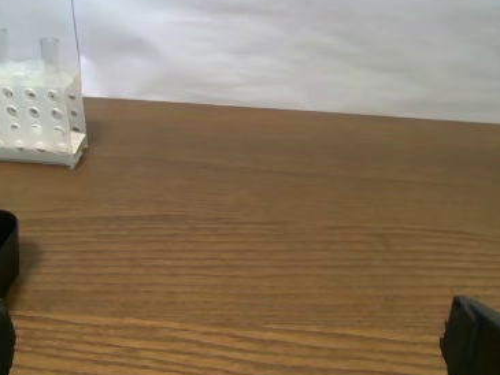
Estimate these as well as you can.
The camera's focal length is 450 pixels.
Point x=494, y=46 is 10.7 cm above the table.
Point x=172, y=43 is 8.1 cm above the table.
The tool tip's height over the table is 17.0 cm.
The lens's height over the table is 24.8 cm.
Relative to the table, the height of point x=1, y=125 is 4.1 cm.
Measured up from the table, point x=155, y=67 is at 4.7 cm.
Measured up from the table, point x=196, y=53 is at 7.0 cm.
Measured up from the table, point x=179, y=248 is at 0.0 cm.
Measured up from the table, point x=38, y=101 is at 7.0 cm.
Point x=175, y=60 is 5.9 cm above the table.
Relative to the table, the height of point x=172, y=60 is 5.9 cm.
